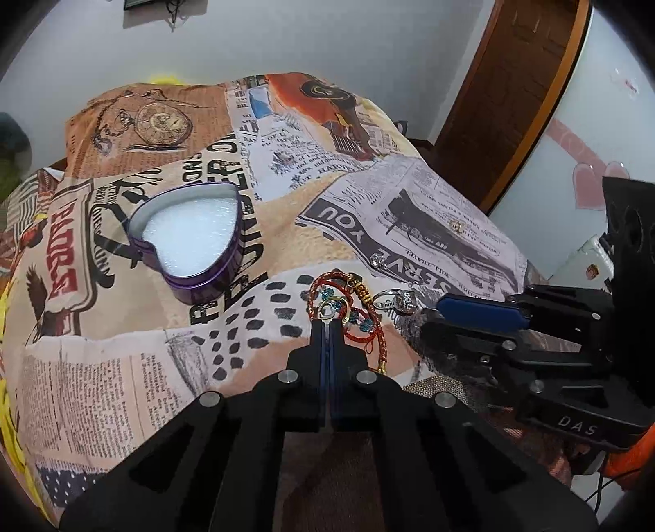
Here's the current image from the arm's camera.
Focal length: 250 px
Prompt: Is the point at (158, 271) nearer the camera than the point at (412, 111) is?
Response: Yep.

Prompt: distance camera the point at (126, 272)
Measure in mm.
Response: Approximately 163 mm.

Prompt: Taking depth into account, what's the distance between the point at (200, 259) and the point at (412, 111) (mm)?
Response: Approximately 2071 mm.

Prompt: Estimate the camera's range to the point at (303, 195). Measure in mm.
Response: Approximately 229 mm.

